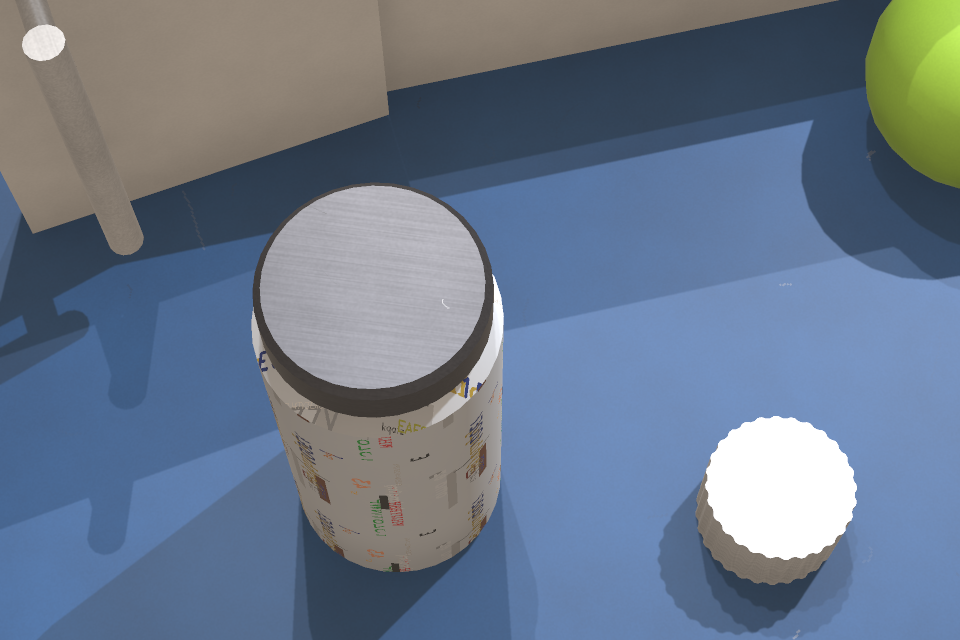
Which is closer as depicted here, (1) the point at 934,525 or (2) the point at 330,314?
(2) the point at 330,314

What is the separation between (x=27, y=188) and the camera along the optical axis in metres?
0.543

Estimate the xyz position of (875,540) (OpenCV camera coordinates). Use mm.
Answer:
(121, 67, 526)

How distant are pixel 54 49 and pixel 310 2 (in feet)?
0.333

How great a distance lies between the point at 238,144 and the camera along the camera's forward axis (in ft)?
1.859

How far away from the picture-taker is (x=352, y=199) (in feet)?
1.366

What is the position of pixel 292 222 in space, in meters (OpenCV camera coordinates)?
(-0.045, -0.023, 0.414)

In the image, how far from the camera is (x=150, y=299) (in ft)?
1.839

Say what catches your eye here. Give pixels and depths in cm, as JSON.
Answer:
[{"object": "cap", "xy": [775, 500], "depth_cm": 50.3}]

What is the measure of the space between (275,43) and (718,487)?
0.189 metres

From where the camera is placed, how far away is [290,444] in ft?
1.478

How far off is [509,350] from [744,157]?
10.7 centimetres

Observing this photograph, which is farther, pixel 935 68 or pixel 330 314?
pixel 935 68

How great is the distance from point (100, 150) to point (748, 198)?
218 millimetres

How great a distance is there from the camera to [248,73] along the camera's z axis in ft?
1.750

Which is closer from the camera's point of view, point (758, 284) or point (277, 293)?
point (277, 293)

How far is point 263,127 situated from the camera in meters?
0.563

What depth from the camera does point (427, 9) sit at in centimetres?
55.5
